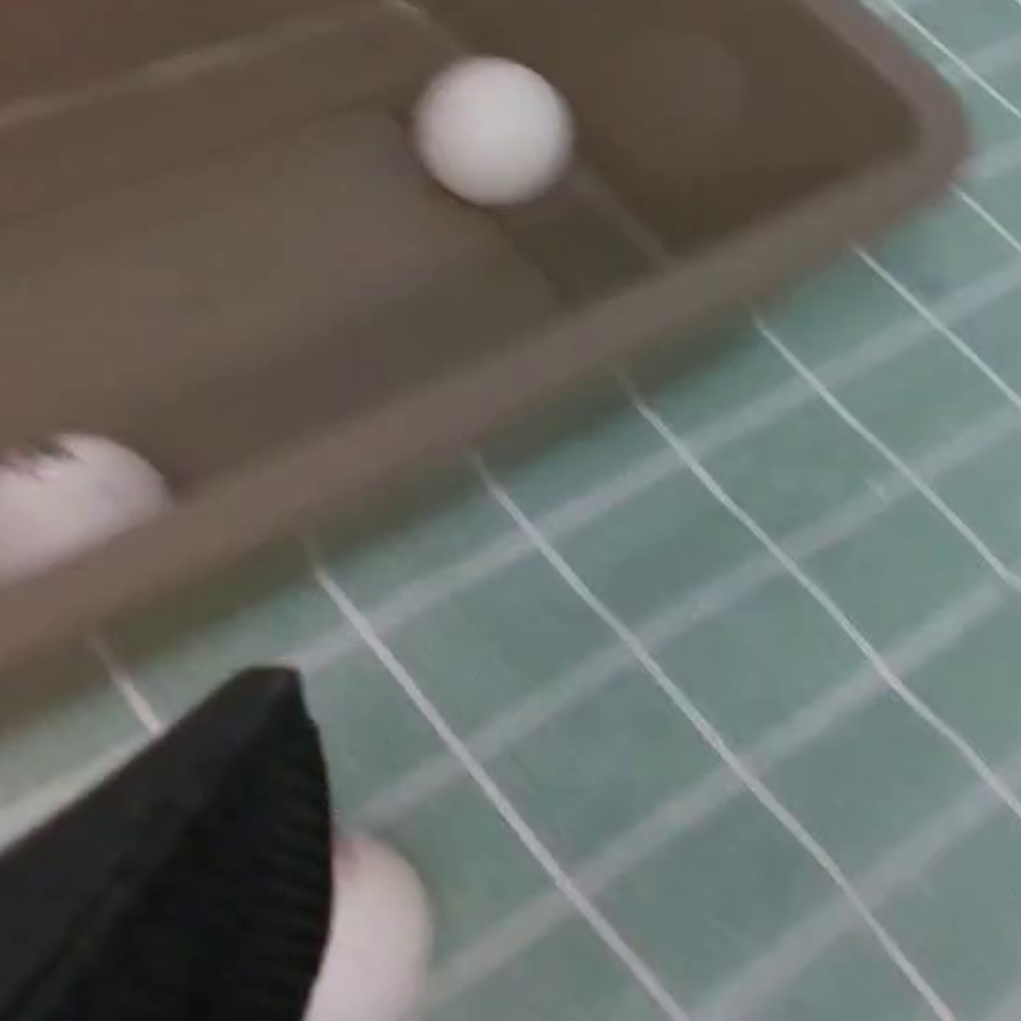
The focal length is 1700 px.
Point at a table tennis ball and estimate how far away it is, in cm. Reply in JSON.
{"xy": [496, 132], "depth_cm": 45.3}
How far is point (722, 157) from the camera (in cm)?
47.7
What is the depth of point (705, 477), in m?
0.42
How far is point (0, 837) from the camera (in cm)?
32.5
